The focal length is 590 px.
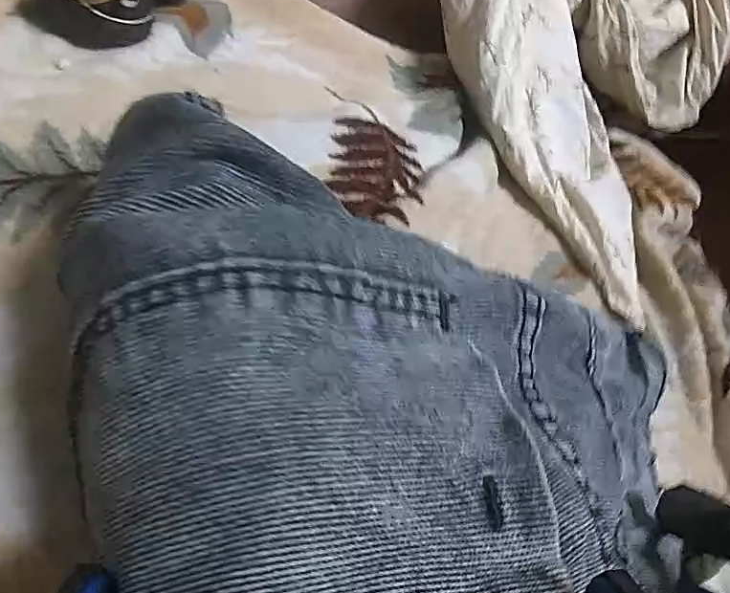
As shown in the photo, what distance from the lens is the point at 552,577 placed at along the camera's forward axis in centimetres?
10.2

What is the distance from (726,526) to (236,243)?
6.66 inches

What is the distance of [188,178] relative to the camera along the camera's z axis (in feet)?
0.432

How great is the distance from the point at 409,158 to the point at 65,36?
19.7cm

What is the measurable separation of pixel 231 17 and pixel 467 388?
0.279 meters

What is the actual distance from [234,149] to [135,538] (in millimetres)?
94

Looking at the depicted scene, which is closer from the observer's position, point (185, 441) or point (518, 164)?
point (185, 441)

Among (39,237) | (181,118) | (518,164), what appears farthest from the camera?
(518,164)

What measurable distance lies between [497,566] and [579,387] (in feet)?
0.310

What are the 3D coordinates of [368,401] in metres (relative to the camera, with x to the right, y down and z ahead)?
(0.001, 0.020, 0.110)

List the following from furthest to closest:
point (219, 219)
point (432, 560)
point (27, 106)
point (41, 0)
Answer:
point (41, 0) > point (27, 106) > point (219, 219) > point (432, 560)

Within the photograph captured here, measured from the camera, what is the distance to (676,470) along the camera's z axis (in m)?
0.312

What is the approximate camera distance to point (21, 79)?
207mm

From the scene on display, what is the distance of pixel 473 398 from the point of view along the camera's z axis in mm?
125

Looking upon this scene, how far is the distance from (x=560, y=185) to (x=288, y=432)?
33.1cm

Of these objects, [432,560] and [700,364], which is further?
[700,364]

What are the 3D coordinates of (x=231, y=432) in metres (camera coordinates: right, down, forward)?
(-0.023, 0.023, 0.098)

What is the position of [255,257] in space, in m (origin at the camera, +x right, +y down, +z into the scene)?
(-0.022, -0.008, 0.118)

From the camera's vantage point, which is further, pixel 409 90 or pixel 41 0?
pixel 409 90

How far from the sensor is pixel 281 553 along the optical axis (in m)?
0.086

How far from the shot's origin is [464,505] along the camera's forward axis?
103 millimetres

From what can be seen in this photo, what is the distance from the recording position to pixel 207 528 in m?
0.088

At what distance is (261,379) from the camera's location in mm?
105
